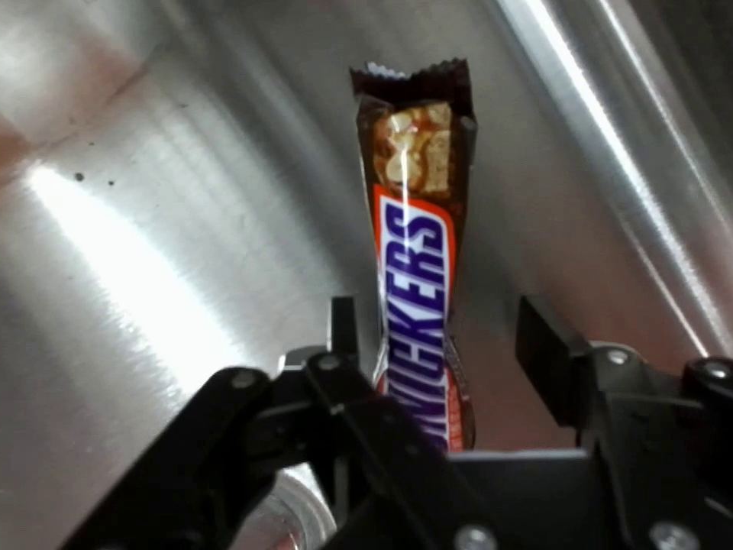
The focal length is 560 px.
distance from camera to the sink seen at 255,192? Approx. 0.176 meters.
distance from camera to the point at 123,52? Approx. 0.168 meters.
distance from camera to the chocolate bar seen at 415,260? Approx. 0.150 meters.
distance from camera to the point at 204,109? Approx. 0.172 meters.
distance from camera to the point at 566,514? Approx. 0.085 meters.
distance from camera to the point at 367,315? Approx. 0.183 meters.
